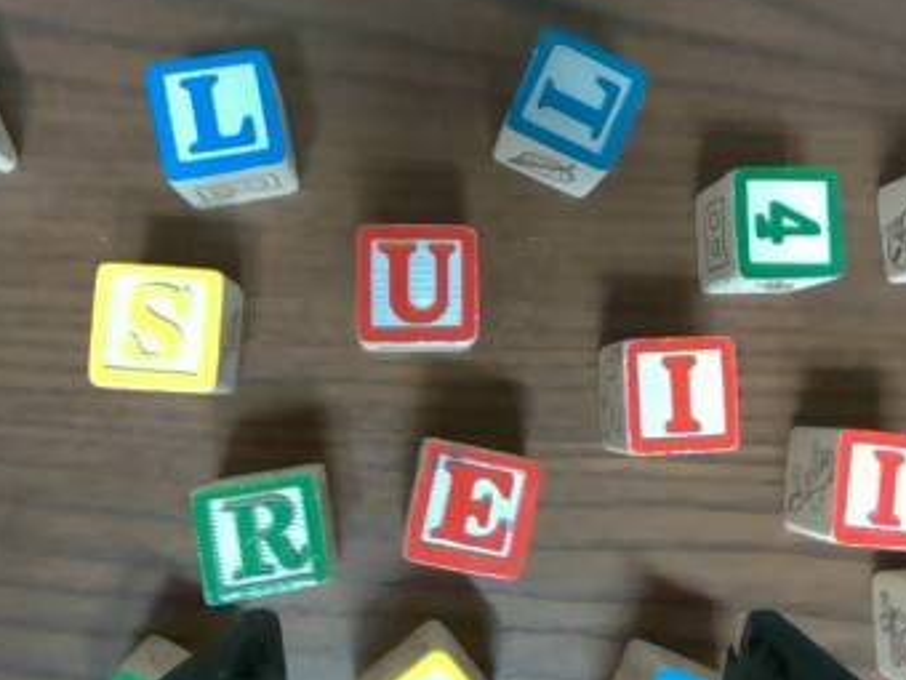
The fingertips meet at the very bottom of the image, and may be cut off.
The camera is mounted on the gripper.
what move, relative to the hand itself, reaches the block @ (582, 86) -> 2.1 centimeters to the right, 3.6 centimeters up, 16.2 centimeters forward
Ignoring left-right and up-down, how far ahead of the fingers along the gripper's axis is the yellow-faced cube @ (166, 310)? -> 12.2 centimeters
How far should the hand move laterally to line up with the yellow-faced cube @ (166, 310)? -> 8.1 centimeters to the left
